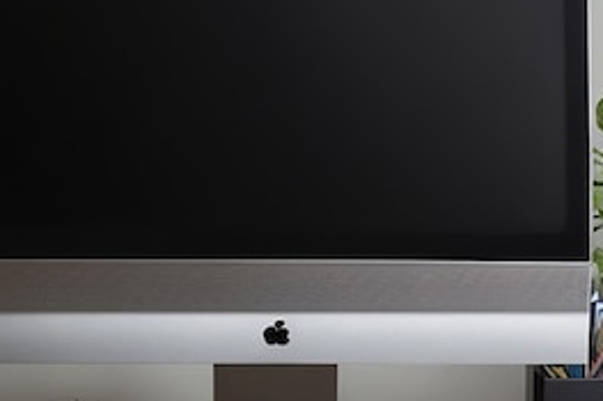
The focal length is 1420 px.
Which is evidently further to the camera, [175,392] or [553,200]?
[175,392]

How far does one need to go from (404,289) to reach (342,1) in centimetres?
33

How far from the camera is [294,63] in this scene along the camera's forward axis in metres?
1.62

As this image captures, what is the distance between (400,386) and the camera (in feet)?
6.59

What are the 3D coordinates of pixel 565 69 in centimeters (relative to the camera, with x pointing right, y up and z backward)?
(30, 15, -164)

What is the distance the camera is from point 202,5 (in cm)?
161

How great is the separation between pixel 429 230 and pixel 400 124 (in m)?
0.12

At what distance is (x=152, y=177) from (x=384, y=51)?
0.30 metres

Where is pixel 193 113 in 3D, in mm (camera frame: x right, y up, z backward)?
(-122, 98, -1604)

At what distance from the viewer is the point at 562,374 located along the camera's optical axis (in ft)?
5.56

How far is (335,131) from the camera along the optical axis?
5.31 feet

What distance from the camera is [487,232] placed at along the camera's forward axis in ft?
5.35

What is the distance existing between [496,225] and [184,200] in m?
0.36

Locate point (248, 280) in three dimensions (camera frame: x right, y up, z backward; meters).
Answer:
(-0.06, -0.09, -1.59)

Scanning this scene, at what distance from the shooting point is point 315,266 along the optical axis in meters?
1.59

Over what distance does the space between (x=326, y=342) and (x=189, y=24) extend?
390 millimetres

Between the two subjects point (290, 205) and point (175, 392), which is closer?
point (290, 205)

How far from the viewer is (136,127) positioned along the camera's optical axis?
1595 millimetres

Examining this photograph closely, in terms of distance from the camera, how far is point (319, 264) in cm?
159

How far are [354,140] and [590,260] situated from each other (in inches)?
12.5

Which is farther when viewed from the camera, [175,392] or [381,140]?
[175,392]
